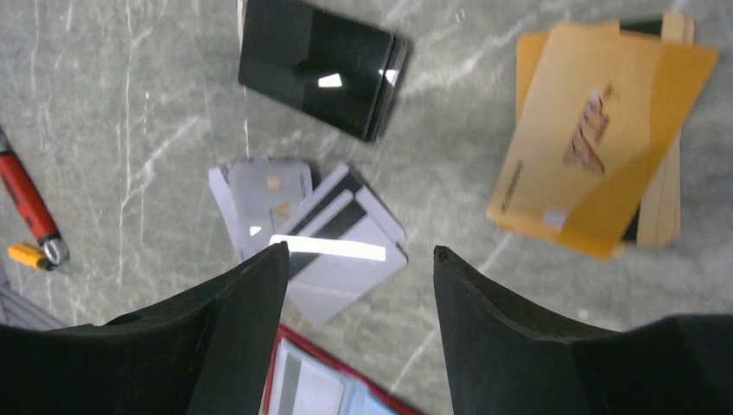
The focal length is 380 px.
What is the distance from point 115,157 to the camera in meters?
0.33

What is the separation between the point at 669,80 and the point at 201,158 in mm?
270

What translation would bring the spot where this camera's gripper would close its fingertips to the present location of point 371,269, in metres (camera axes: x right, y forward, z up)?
(0.005, 0.075, -0.019)

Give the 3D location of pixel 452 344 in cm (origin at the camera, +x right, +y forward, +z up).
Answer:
(2.3, 11.1, -4.1)

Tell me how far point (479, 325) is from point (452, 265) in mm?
35

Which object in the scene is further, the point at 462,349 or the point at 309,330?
the point at 309,330

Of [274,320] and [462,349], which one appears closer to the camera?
[462,349]

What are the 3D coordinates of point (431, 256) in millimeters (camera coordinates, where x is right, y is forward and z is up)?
(32, 207, -28)

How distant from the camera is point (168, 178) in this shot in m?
0.30

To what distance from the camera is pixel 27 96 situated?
36.6cm

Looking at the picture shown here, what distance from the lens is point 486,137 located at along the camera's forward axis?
0.17 m

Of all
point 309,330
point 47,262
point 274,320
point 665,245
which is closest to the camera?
point 274,320

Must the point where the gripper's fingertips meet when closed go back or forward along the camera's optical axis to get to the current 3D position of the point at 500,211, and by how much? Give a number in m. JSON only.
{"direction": "forward", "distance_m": 0.025}

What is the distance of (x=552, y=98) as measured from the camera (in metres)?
0.15

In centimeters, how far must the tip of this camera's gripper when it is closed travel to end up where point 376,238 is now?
6.8

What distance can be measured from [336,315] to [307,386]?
0.07 meters

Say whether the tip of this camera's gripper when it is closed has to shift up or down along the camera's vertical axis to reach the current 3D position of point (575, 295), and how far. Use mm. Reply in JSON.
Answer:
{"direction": "down", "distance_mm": 24}

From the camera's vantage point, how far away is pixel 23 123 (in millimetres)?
387

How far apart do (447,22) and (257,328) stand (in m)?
0.15

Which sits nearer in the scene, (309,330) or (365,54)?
(365,54)

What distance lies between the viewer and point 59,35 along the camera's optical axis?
1.023 ft

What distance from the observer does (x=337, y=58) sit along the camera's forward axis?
18.9cm

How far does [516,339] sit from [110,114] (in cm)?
36.2

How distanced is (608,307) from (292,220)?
0.17 m

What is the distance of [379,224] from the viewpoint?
214 millimetres

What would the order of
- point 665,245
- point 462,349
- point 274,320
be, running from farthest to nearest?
point 665,245
point 274,320
point 462,349

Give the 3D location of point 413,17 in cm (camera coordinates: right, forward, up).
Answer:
(1.9, 17.5, 8.8)
